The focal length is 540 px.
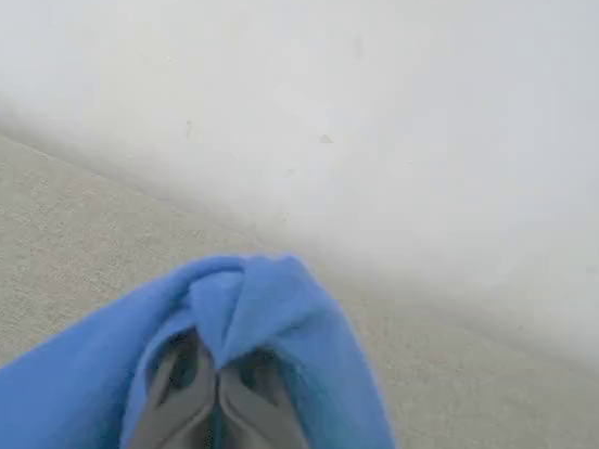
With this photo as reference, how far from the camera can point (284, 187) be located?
0.55 meters

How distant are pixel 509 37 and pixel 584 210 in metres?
0.17

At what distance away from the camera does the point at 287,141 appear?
0.51m

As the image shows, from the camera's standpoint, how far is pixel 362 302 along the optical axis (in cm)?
41.2

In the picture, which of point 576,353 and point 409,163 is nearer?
point 409,163

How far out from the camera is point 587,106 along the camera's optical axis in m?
0.42

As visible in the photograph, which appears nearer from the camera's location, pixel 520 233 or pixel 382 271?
pixel 520 233

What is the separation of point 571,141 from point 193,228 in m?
0.30

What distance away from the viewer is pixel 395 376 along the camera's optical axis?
37.4cm

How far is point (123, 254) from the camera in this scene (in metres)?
0.37

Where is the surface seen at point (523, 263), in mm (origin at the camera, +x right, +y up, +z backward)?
(206, -37, -536)

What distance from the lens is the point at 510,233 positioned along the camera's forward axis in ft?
1.70

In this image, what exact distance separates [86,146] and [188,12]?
0.712 ft

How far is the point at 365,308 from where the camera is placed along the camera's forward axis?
408 millimetres

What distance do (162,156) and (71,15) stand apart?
0.524ft

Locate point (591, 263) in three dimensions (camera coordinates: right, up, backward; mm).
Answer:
(256, -35, -516)

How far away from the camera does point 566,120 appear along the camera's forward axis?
17.04 inches

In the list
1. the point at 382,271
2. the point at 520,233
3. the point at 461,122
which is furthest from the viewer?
the point at 382,271

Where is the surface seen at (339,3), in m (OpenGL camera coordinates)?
(0.027, 0.163, -0.412)

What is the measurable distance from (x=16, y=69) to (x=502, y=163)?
0.47 meters

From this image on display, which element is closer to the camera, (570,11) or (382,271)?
(570,11)

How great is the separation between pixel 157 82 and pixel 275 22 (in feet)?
0.44

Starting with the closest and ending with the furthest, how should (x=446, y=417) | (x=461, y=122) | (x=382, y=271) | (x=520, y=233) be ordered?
1. (x=446, y=417)
2. (x=461, y=122)
3. (x=520, y=233)
4. (x=382, y=271)
